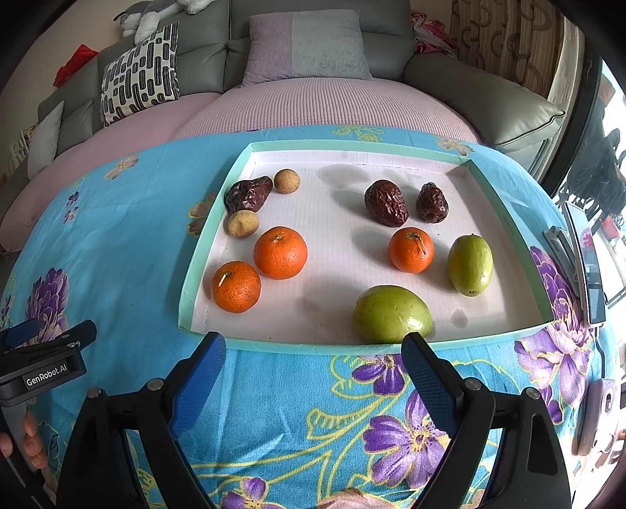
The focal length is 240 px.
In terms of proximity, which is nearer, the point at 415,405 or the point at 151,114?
the point at 415,405

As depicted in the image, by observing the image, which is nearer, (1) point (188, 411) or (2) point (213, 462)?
(1) point (188, 411)

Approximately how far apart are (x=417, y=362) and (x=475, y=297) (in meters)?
0.122

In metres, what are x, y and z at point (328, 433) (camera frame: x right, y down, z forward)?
(0.010, 0.098, 0.120)

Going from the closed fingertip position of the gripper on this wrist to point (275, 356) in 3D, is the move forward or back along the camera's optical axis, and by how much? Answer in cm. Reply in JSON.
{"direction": "forward", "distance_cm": 2.1}

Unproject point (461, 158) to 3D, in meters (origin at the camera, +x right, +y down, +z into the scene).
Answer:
(0.196, -0.144, 0.244)

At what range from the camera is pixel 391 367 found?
0.144 meters

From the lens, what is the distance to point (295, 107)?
402 millimetres

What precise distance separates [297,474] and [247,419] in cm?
4.7

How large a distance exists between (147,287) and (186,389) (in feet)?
0.509

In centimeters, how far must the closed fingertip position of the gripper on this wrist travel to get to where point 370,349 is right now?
3.3

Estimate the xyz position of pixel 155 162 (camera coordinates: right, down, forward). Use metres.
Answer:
(-0.258, -0.177, 0.307)

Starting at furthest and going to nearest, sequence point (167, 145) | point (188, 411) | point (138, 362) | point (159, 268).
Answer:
point (167, 145) > point (159, 268) > point (138, 362) > point (188, 411)

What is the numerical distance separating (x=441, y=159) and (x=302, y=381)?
0.295 meters

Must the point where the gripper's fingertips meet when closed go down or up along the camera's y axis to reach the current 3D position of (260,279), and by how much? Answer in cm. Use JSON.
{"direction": "up", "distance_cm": 3.0}

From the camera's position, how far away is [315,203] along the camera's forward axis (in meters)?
0.228

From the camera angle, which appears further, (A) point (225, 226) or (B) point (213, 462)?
(A) point (225, 226)

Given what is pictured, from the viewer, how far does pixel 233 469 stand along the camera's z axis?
104 millimetres

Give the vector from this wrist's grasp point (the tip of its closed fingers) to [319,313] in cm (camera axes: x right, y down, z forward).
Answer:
(0.4, -0.6, 3.6)

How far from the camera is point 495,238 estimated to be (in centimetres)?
20.1

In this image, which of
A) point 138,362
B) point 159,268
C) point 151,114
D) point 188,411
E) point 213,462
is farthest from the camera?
point 151,114

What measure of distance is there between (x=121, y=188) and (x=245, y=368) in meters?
0.350

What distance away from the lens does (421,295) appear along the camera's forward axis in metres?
0.170

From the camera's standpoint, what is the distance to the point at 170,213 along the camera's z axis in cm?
23.6

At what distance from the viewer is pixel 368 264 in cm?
18.6

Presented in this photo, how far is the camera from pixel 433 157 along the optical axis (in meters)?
0.251

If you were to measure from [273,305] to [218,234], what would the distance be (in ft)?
0.267
